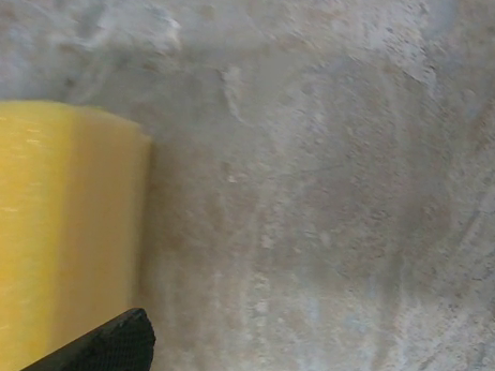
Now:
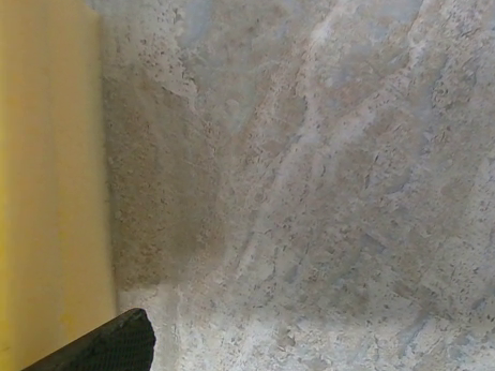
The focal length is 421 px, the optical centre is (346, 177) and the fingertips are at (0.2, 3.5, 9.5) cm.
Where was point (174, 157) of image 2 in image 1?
[409, 134]
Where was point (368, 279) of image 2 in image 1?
out of view
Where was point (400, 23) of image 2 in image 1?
out of view
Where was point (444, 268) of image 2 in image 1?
out of view
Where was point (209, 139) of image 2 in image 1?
[444, 123]
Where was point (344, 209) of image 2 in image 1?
out of view
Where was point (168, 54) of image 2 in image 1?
[412, 43]
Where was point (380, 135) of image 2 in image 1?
out of view
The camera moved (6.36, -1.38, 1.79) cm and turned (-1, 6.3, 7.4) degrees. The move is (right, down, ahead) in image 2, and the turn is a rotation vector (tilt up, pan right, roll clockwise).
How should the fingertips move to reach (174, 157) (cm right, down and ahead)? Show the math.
In image 1: (409, 134)
Lens distortion: small
Without the rotation = (409, 134) rotated by (1, -6.3, -7.4) degrees = (356, 122)
Disparity in x = 356 - 174 = 182 px
Pixels from centre = 356 - 346 = 10 px
Depth = (focal length * move right - pixels from centre * move ahead) / disparity = (421 * 6.36 - 10 * 1.79) / 182 = (2677.56 - 17.9) / 182 = 2659.66 / 182 = 14.6 cm
Right of the camera = (x - centre x) * depth / focal length = (174 - 346) * 14.6 / 421 = -6.0 cm
Down from the camera = (y - centre y) * depth / focal length = (157 - 177) * 14.6 / 421 = -0.7 cm
From the fingertips = (right, down, depth) - fingertips = (-6.0, -0.7, 14.6) - (0.2, 3.5, 9.5) = (-6.2, -4.2, 5.1) cm
Between the fingers? no
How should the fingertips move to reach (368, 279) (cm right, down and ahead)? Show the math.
In image 1: out of view, so can't triangulate
Depth by eye ≈ 13.7 cm
Right of the camera = (x - centre x) * depth / focal length = (368 - 346) * 13.7 / 421 = 0.7 cm
Down from the camera = (y - centre y) * depth / focal length = (279 - 177) * 13.7 / 421 = 3.3 cm
From the fingertips = (right, down, depth) - fingertips = (0.7, 3.3, 13.7) - (0.2, 3.5, 9.5) = (0.5, -0.2, 4.2) cm
Between the fingers? no
